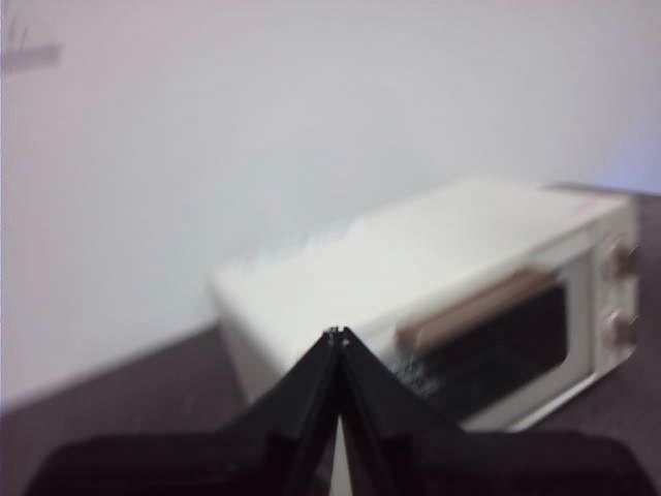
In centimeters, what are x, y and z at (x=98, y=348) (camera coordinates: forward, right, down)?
(73.4, -37.4, 15.6)

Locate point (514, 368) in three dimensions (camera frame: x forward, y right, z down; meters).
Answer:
(0.416, 0.156, 0.106)

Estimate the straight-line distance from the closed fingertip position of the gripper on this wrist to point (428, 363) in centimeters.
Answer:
24.2

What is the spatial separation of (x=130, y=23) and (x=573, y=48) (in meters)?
0.948

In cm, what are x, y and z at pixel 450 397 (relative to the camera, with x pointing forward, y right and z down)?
(38.3, 9.1, 12.1)

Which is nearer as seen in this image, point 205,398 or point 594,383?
point 594,383

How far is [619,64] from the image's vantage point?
117.6cm

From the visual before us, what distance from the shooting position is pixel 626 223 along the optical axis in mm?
427

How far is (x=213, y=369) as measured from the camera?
0.671 metres

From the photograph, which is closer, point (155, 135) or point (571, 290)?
point (571, 290)

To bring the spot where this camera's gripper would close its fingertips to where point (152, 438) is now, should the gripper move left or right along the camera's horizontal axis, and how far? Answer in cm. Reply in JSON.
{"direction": "left", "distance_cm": 2.4}

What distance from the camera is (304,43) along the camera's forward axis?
29.99 inches

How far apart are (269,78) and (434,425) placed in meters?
0.744

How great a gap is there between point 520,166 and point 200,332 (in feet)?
2.571

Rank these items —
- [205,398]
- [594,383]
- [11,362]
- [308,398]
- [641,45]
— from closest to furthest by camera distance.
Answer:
[308,398] → [594,383] → [205,398] → [11,362] → [641,45]

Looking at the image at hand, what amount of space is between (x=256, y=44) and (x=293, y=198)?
0.821ft

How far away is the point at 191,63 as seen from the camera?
69.2cm

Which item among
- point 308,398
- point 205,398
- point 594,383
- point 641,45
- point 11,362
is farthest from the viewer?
point 641,45

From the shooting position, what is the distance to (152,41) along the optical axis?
0.662m

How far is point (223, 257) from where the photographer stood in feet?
2.587

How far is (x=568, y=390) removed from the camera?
1.556 ft

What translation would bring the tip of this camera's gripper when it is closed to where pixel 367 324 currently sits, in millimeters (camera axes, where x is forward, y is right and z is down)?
(190, 18, 21)

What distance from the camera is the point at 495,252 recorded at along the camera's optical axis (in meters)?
0.373

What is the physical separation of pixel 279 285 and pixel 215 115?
1.409 feet

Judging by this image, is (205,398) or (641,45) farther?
(641,45)

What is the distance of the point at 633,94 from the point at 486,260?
3.804 feet

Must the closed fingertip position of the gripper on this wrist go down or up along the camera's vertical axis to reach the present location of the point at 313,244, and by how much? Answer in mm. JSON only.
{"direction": "up", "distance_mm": 34}
